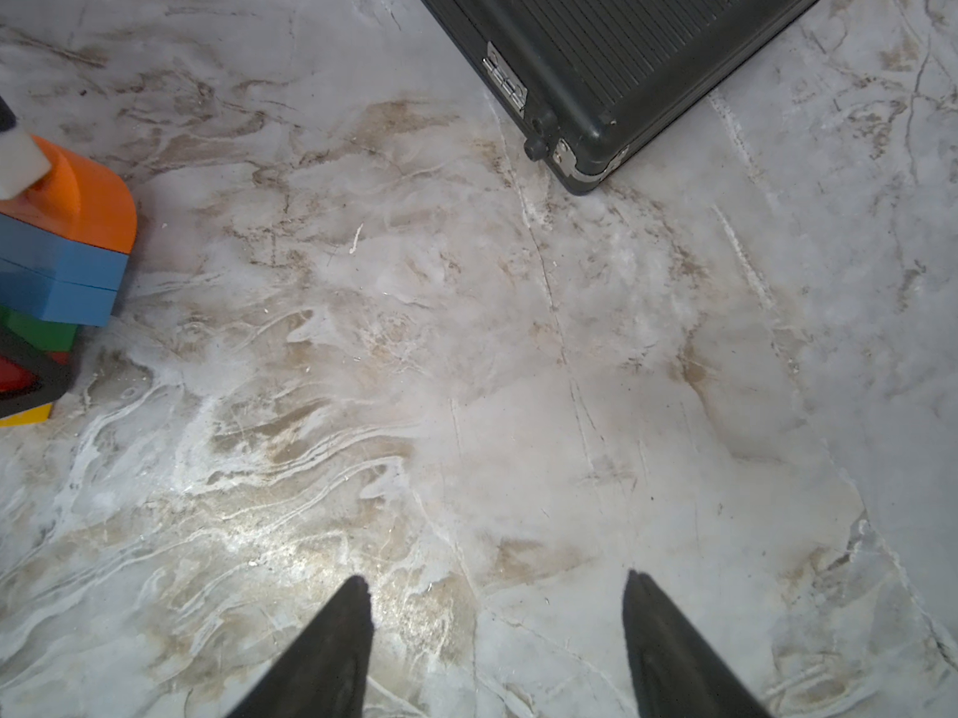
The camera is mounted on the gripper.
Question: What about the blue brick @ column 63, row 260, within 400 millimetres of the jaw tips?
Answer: yes

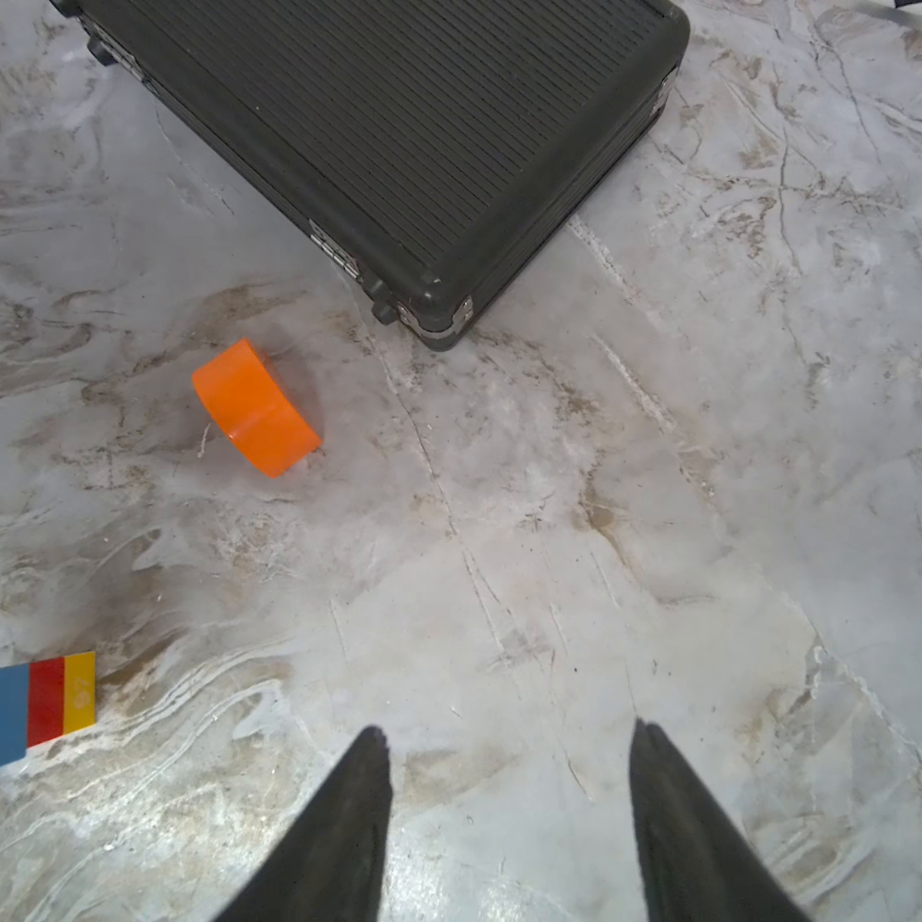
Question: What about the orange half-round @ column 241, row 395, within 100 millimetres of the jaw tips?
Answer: no

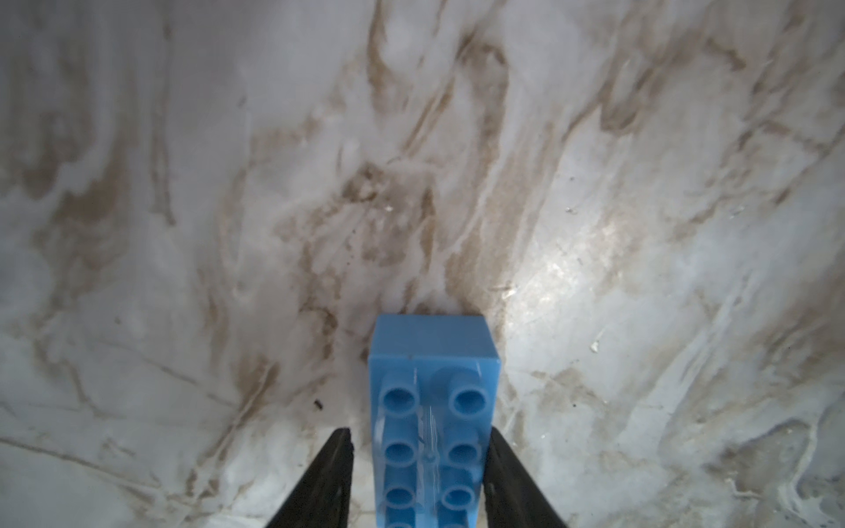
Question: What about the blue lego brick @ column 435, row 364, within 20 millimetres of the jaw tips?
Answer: no

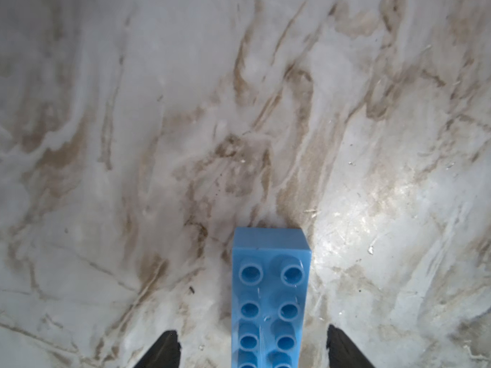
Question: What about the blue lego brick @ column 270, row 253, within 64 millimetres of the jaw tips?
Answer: yes

